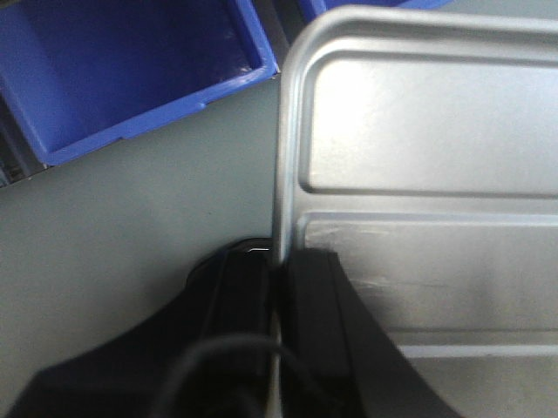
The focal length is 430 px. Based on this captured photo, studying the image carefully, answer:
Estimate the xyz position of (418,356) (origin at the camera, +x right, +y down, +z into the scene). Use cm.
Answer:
(4.9, 5.5, 14.1)

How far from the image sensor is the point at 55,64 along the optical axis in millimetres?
759

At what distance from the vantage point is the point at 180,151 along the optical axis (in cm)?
89.2

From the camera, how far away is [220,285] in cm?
9.3

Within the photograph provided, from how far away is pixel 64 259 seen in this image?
91.8cm

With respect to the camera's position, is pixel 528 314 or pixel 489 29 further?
pixel 528 314

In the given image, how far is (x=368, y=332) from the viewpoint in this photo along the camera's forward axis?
0.078m

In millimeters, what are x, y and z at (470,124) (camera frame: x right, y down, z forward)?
(62, -20, 132)

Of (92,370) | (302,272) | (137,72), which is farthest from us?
(137,72)

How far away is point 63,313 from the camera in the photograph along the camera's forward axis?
925 millimetres

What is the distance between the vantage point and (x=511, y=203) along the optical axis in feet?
0.450

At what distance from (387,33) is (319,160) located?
4.0 centimetres

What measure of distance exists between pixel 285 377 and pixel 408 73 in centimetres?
9.2

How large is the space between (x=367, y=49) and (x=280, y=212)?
5.2cm

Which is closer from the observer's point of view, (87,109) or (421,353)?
(421,353)

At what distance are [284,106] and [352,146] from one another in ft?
0.092

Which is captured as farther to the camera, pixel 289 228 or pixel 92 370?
pixel 289 228

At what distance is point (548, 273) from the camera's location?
14.1 centimetres

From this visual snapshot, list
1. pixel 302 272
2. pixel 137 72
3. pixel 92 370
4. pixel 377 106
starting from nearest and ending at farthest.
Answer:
pixel 92 370, pixel 302 272, pixel 377 106, pixel 137 72

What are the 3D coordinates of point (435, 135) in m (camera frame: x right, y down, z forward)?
(0.051, -0.016, 0.132)

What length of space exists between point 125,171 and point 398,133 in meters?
0.834

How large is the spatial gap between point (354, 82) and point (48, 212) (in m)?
0.922

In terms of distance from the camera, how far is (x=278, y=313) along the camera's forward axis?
105mm
